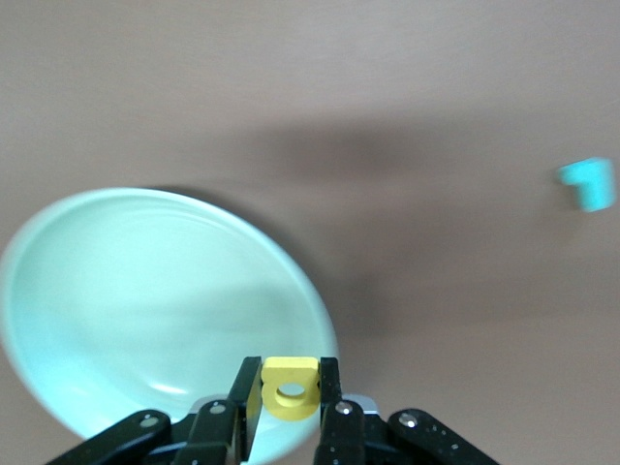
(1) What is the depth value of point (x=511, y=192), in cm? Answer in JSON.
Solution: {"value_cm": 19.2}
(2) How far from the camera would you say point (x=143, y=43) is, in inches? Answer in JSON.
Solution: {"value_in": 7.2}
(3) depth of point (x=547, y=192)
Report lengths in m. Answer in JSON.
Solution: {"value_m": 0.190}
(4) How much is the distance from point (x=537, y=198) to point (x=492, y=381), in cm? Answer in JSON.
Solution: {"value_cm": 11.8}
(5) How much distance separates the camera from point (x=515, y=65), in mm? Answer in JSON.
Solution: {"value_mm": 172}
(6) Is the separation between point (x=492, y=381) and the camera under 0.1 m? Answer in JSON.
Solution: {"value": false}
